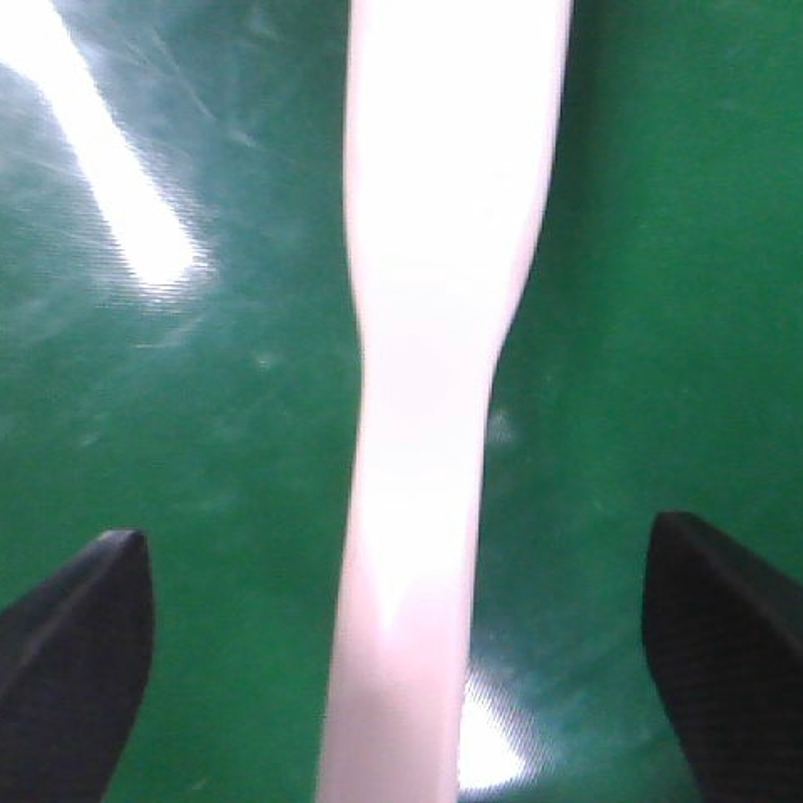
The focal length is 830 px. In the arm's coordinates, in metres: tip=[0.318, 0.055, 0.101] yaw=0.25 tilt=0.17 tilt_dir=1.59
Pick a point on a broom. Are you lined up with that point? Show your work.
Broom: pixel (435, 250)
Spot straight below the gripper: (386, 516)
Gap right in the image ≈ 0.008 m
Gap up in the image ≈ 0.045 m
Image right, in the arm's axes = (cos(yaw), sin(yaw)) = (cos(0.25), sin(0.25)) = (0.969, 0.247)
Image up, in the arm's axes = (-sin(yaw), cos(yaw)) = (-0.247, 0.969)
Move = gap right × image right + gap up × image up = 0.008 × (0.969, 0.247) + 0.045 × (-0.247, 0.969) = (-0.003, 0.046) m
New position = tip + move = (0.318, 0.055) + (-0.003, 0.046) = (0.315, 0.101) m
Length of the move = √((-0.003)² + 0.046²) = 0.046 m
Lined up (within 0.02 m)? 0.046 ≥ 0.02, so no
